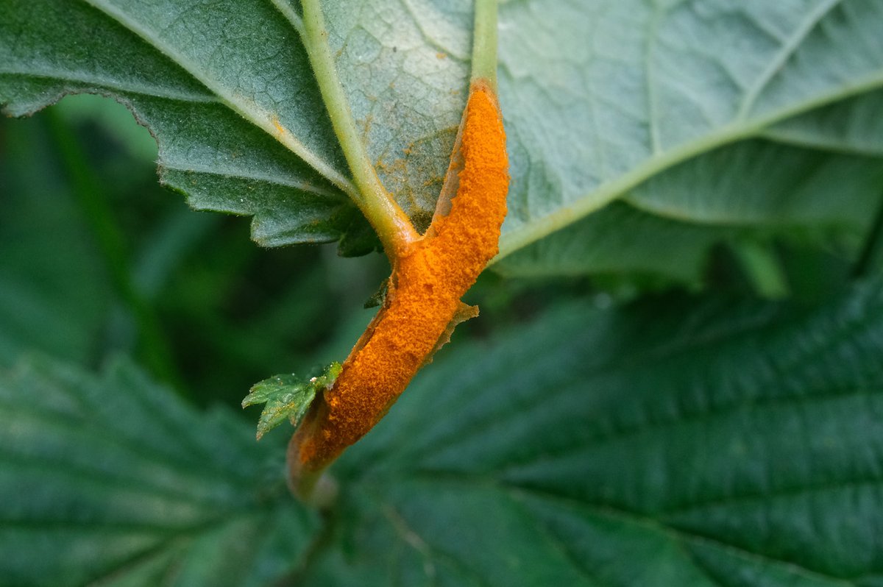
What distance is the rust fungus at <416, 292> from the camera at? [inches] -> about 3.6 inches
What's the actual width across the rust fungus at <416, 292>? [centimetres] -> about 0.7 centimetres
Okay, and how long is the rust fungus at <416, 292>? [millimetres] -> about 33 millimetres
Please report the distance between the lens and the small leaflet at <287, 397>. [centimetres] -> about 8.7 centimetres
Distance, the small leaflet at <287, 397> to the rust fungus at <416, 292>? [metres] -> about 0.013 metres
